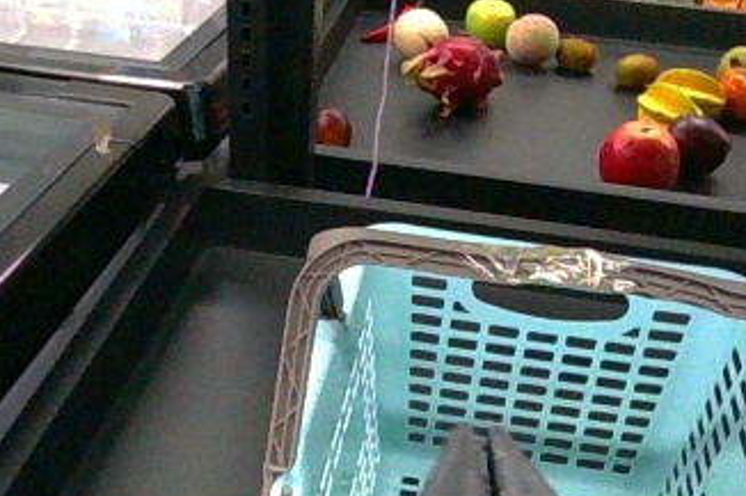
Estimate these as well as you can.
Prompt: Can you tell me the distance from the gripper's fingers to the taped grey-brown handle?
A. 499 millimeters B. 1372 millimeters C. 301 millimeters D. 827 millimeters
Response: C

